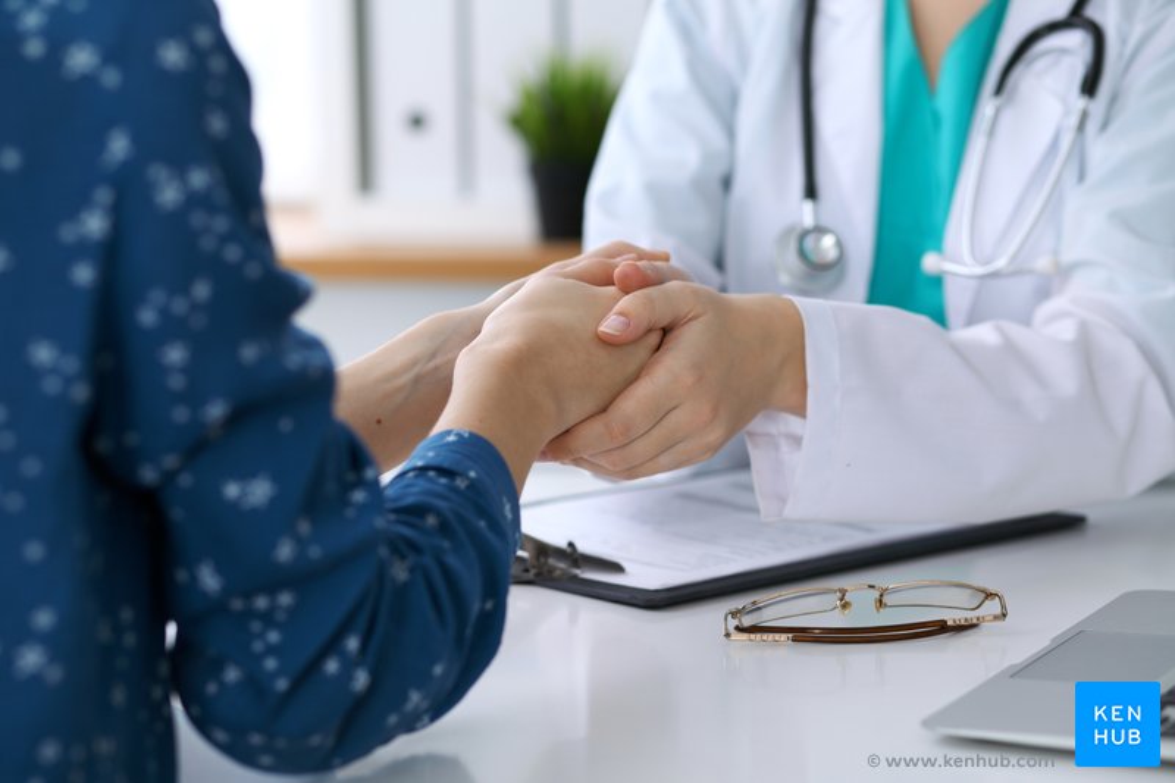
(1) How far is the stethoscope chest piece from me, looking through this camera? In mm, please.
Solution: 1467mm
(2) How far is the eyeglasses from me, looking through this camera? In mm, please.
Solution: 1053mm
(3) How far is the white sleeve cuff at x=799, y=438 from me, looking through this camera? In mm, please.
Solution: 1207mm
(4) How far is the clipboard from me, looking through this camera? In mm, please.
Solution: 1196mm
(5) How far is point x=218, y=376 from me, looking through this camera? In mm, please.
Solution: 768mm
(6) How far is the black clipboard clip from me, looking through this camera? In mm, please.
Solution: 1148mm
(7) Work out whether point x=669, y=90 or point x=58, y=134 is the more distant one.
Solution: point x=669, y=90
